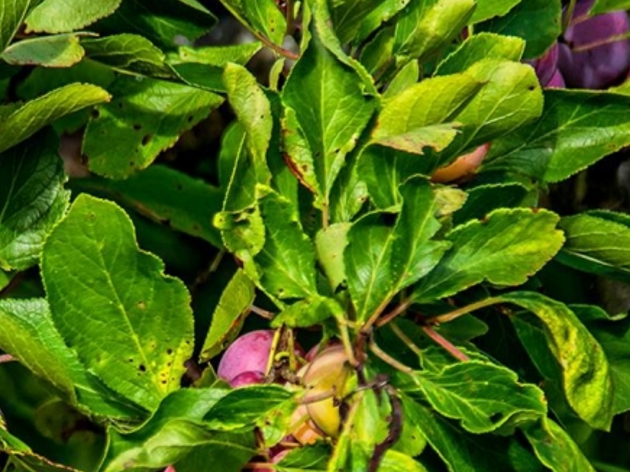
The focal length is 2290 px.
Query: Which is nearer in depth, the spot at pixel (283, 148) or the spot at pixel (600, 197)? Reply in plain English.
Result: Of the spot at pixel (600, 197) and the spot at pixel (283, 148), the one nearer the lens is the spot at pixel (283, 148).
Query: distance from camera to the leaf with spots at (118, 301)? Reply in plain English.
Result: The distance from the camera to the leaf with spots at (118, 301) is 64.9 centimetres.
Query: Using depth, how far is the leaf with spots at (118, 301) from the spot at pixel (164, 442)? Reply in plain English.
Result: In the real scene, the leaf with spots at (118, 301) and the spot at pixel (164, 442) are separated by 6.8 centimetres, point to point.
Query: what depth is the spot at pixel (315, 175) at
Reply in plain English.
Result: From the lens, the spot at pixel (315, 175) is about 64.0 centimetres away.
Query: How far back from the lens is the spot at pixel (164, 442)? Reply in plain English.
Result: The z-distance from the camera to the spot at pixel (164, 442) is 59.7 centimetres.
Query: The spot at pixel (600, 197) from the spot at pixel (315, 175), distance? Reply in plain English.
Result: The spot at pixel (315, 175) lies at a distance from the spot at pixel (600, 197) of about 34.5 centimetres.
